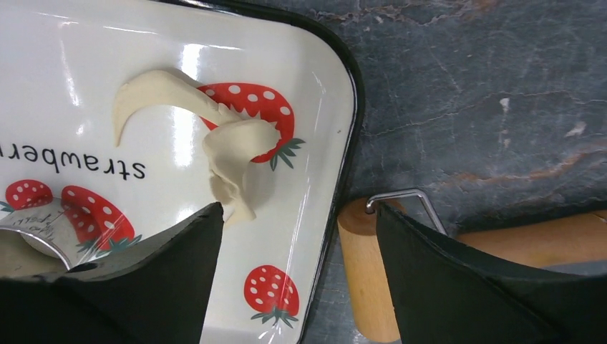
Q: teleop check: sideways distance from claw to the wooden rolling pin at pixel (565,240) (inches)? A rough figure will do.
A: Probably 6 inches right.
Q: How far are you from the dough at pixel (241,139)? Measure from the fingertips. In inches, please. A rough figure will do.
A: roughly 2 inches
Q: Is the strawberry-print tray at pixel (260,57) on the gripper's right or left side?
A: Looks like left.
